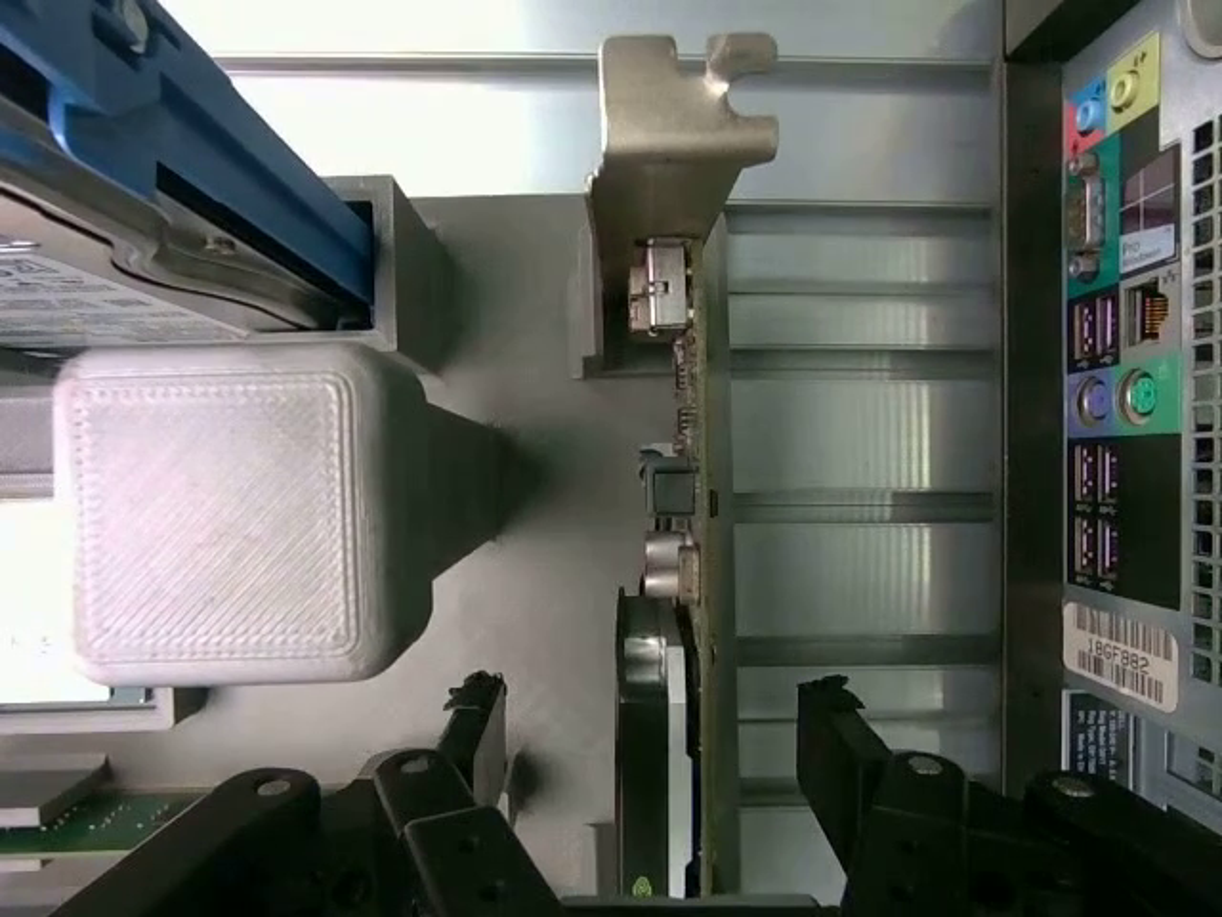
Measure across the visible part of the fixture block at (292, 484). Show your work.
Actual span ≈ 2.8 cm
Opposite edges: (288, 345), (299, 683)
Span in the image = √((299 − 288)² + (683 − 345)²) = 338 px
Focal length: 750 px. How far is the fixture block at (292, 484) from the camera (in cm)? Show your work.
Depth = focal length × actual span / span in the image = 750 × 2.8 / 338 = 6.2 cm
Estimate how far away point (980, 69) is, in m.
0.208
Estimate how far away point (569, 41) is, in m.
0.208
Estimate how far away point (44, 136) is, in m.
0.073
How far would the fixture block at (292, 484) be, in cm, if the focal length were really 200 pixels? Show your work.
Depth = focal length × actual span / span in the image = 200 × 2.8 / 338 = 1.7 cm
